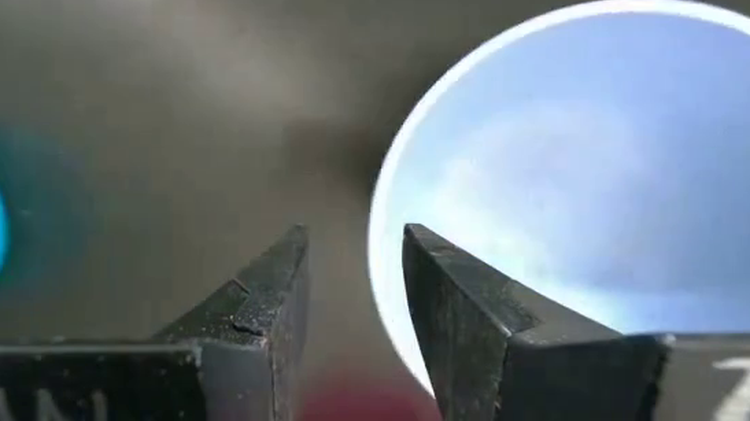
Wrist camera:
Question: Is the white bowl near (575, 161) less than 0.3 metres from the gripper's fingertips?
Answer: Yep.

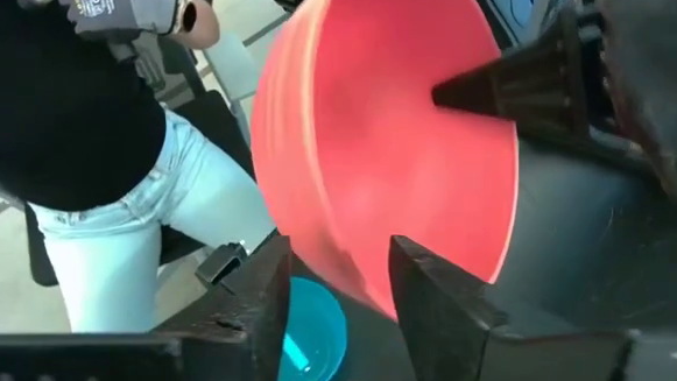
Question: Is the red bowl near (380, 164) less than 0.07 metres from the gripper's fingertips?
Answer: Nope.

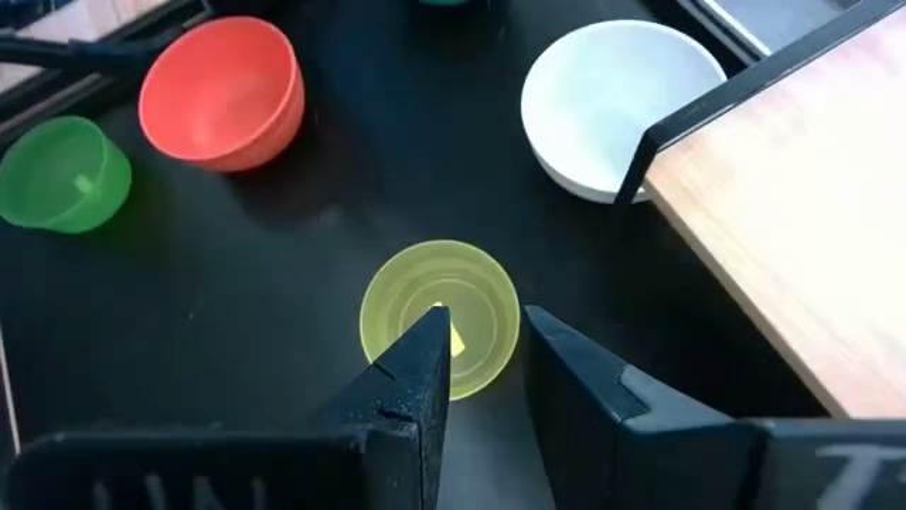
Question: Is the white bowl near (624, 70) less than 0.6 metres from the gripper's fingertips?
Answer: Yep.

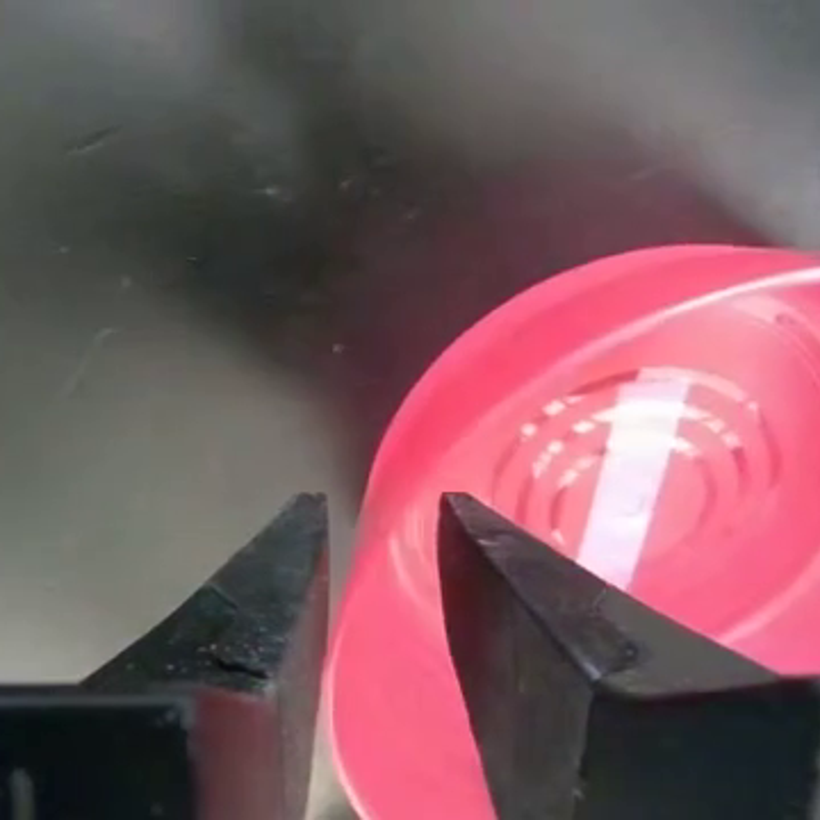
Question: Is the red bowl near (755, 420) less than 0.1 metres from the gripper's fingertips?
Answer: Yep.

